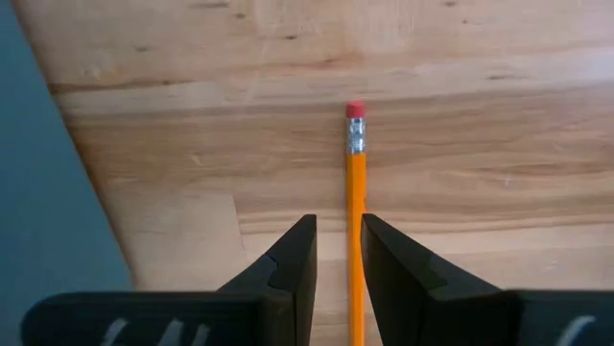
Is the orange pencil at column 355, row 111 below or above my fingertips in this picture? above
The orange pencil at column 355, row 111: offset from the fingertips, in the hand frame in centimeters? right 0.6 centimetres / up 3.5 centimetres / forward 2.8 centimetres
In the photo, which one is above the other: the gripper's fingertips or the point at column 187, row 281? the gripper's fingertips
